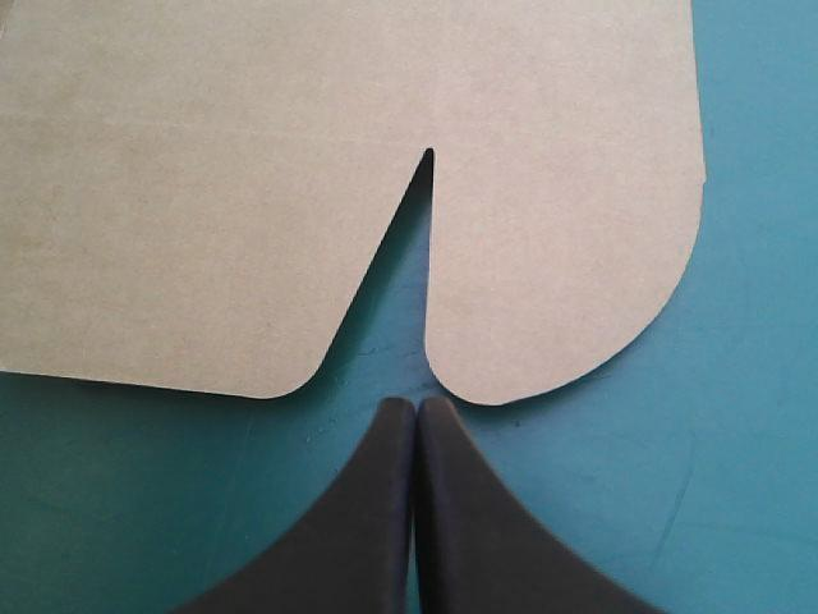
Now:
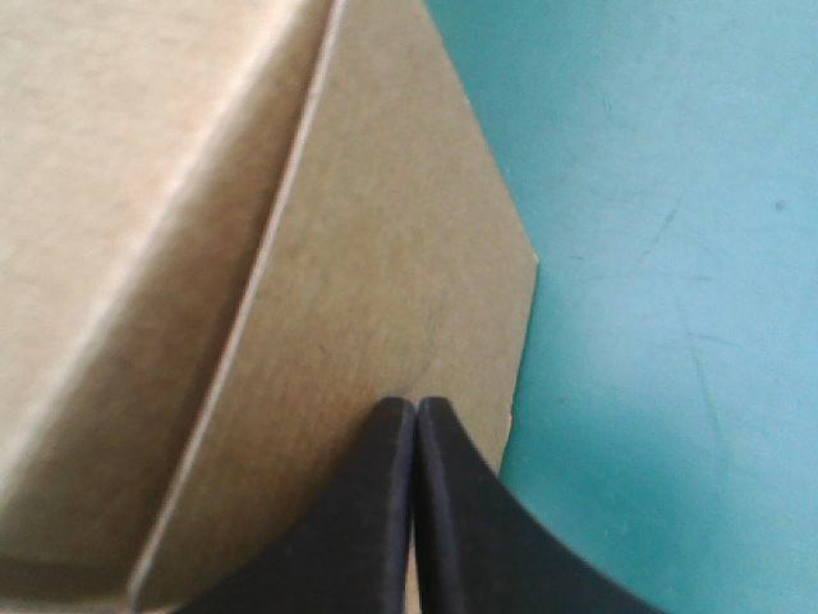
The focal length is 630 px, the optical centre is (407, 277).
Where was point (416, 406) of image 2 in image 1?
on the gripper
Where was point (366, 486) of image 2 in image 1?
on the gripper
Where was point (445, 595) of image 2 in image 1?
on the gripper
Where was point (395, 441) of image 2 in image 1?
on the gripper
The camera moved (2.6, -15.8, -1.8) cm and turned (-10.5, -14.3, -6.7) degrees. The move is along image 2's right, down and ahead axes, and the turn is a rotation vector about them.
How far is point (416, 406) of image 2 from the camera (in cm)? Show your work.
Match in image 1: it moves with the camera, so can't triangulate
Depth ≈ 13.5 cm
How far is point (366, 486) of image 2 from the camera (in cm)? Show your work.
Match in image 1: it moves with the camera, so can't triangulate
Depth ≈ 8.6 cm
